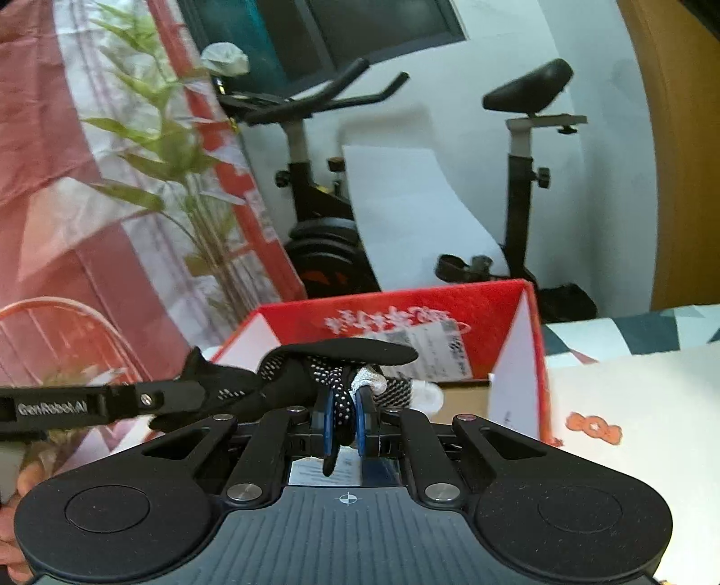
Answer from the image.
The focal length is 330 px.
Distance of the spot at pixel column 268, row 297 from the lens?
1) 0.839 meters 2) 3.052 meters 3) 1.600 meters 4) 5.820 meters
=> 1) 0.839 meters
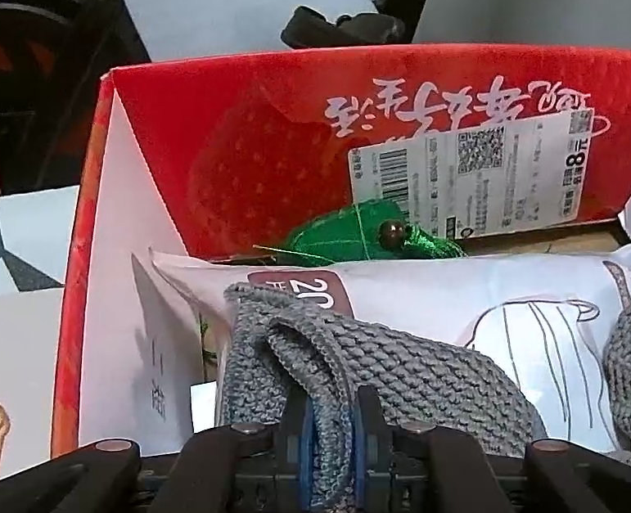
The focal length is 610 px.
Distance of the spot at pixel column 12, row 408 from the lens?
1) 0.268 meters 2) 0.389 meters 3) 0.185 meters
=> 1) 0.268 meters
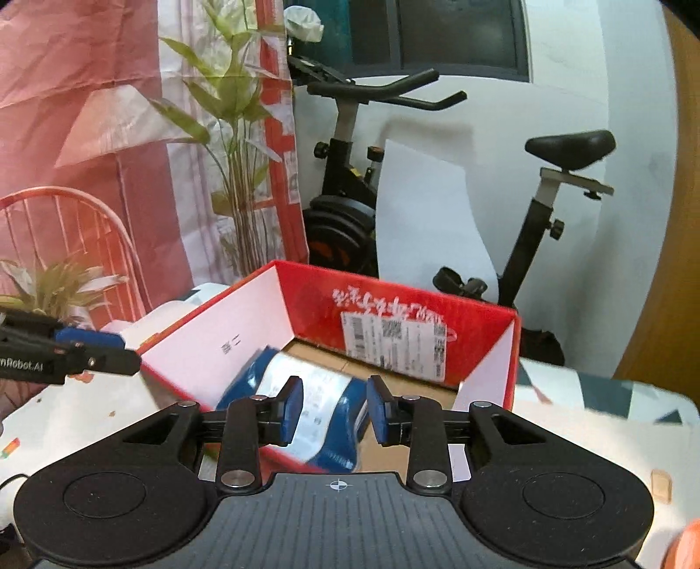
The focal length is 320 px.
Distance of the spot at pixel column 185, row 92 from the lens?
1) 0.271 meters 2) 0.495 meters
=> 2) 0.495 meters
